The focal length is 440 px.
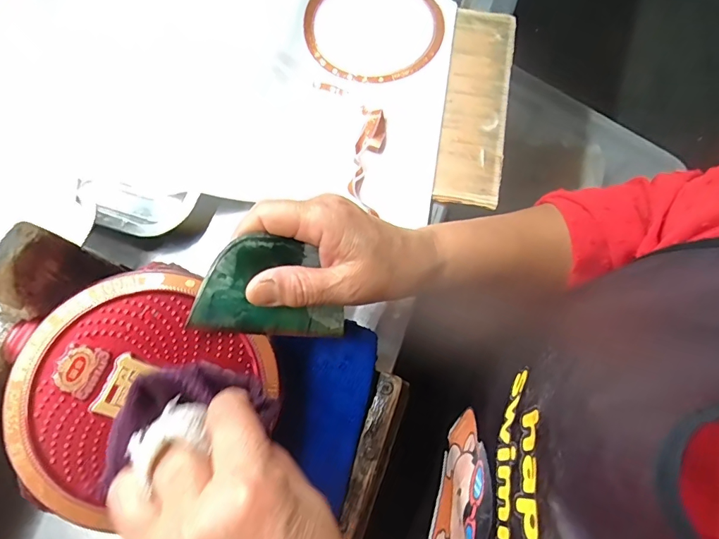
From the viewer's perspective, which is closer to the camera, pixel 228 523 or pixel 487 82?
pixel 228 523

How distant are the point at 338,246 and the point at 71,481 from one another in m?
0.176

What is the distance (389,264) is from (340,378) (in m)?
0.090

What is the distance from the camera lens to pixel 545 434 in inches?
7.40

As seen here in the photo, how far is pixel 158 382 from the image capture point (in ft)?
0.728

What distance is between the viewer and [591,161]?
101.4 cm

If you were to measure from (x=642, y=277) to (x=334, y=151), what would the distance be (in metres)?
0.293

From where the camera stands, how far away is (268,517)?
166 mm

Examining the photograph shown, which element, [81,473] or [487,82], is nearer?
[81,473]

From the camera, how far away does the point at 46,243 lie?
248mm

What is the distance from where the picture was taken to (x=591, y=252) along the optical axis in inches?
12.12

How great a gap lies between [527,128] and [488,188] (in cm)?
76.3

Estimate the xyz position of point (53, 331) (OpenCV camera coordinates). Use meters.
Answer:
(-0.158, 0.032, 0.228)

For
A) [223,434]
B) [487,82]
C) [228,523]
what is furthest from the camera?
[487,82]

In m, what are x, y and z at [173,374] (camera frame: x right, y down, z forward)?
(-0.096, 0.054, 0.228)

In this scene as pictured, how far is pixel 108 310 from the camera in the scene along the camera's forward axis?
23.5 cm

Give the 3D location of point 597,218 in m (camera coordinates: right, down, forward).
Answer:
(0.168, -0.036, 0.312)

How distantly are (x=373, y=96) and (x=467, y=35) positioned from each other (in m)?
0.123

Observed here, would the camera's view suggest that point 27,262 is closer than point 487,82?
Yes

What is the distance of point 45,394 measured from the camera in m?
0.219

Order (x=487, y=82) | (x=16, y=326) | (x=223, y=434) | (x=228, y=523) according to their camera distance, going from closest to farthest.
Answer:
(x=228, y=523) → (x=223, y=434) → (x=16, y=326) → (x=487, y=82)

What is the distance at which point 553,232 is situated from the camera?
0.314 m

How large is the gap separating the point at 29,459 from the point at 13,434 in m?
0.015
